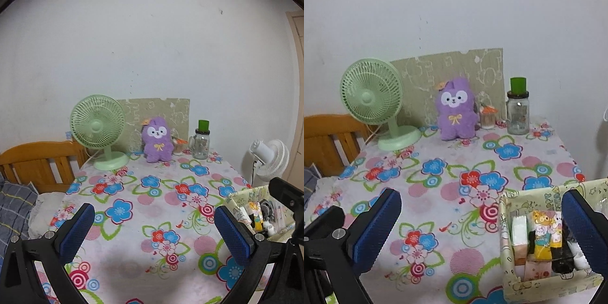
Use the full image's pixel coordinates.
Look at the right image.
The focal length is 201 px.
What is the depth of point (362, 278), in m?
0.238
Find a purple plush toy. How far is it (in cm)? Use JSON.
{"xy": [455, 108], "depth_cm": 65.5}
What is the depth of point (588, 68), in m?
0.694
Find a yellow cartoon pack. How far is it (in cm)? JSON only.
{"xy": [542, 237], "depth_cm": 23.4}
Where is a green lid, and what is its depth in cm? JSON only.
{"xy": [518, 85], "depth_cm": 60.5}
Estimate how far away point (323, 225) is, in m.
0.094
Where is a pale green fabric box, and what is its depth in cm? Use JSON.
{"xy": [551, 290], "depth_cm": 16.2}
